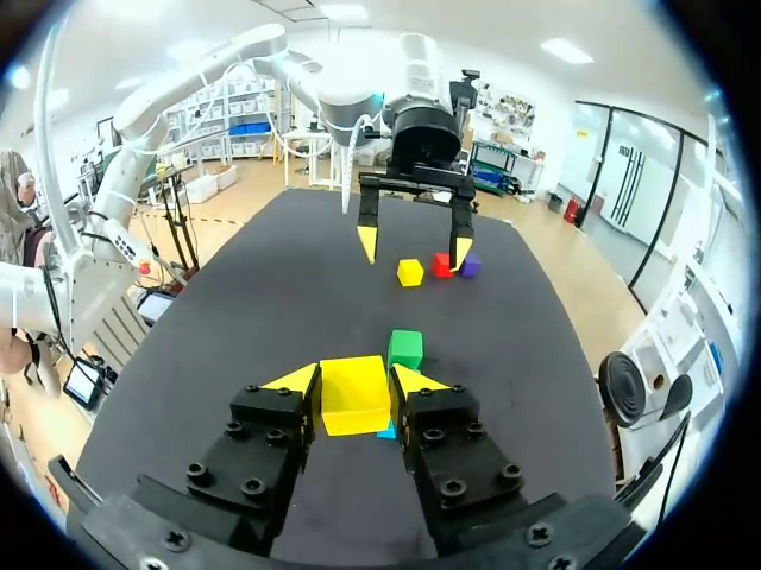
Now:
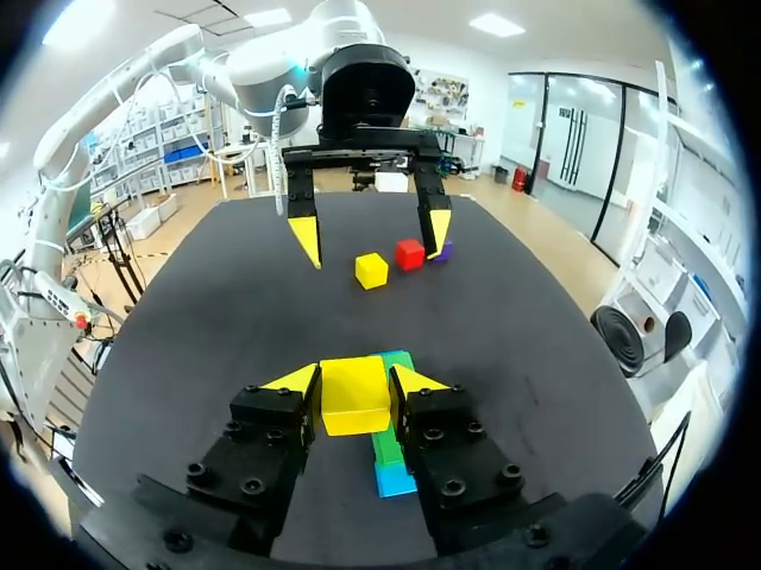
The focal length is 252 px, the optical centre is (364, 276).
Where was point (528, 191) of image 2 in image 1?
[578, 225]
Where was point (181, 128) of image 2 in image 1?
[249, 105]
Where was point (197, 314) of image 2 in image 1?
[265, 280]
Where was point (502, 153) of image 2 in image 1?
[559, 181]
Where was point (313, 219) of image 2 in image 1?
[375, 228]
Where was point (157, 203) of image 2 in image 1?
[217, 172]
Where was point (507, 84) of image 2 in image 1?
[572, 112]
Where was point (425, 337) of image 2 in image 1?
[439, 332]
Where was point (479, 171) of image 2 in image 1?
[535, 195]
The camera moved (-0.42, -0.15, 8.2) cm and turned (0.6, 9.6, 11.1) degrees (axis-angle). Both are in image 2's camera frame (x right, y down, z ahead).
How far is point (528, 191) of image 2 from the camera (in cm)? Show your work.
Same point in image 1: (578, 225)
Lens distortion: too large to triangulate
Depth by eye ≈ 361.2 cm
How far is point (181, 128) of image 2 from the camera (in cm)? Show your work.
Same point in image 1: (249, 105)
Lens distortion: too large to triangulate
Depth by eye ≈ 285.7 cm
